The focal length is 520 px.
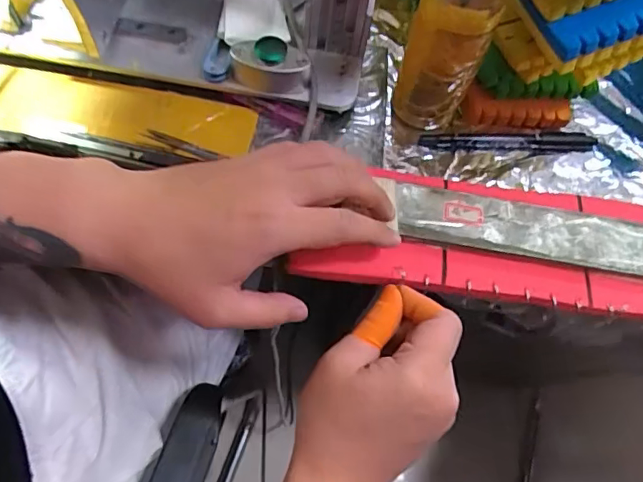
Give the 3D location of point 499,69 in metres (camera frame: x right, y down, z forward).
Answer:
(0.139, -0.134, 0.407)

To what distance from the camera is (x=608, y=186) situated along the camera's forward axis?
41.2 cm

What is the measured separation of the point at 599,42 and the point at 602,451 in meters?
0.958

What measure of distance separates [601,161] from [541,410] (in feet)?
2.702

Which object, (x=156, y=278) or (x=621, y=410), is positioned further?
(x=621, y=410)

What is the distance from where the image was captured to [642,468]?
38.49 inches

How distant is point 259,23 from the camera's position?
41.1 cm

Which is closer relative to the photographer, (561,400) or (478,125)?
(478,125)

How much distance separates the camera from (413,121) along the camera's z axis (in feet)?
1.374

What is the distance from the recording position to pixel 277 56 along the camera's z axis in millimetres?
375

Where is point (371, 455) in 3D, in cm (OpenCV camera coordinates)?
(2.8, 12.1, 30.1)

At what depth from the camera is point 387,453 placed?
307 millimetres

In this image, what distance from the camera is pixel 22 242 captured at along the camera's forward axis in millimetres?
266

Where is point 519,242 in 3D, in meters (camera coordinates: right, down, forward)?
(0.133, 0.000, 0.357)

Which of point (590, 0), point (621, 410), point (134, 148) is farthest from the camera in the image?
point (621, 410)

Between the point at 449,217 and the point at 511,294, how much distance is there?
6.5cm

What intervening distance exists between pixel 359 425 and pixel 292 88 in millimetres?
245

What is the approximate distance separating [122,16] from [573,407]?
1.064m

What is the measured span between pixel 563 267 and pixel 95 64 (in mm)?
374

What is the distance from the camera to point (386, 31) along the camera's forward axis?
47.5 centimetres

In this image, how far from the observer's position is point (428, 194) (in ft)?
1.199

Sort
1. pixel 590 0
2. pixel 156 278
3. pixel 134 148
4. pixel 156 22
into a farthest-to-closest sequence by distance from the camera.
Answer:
1. pixel 156 22
2. pixel 134 148
3. pixel 590 0
4. pixel 156 278

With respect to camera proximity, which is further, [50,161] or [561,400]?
[561,400]
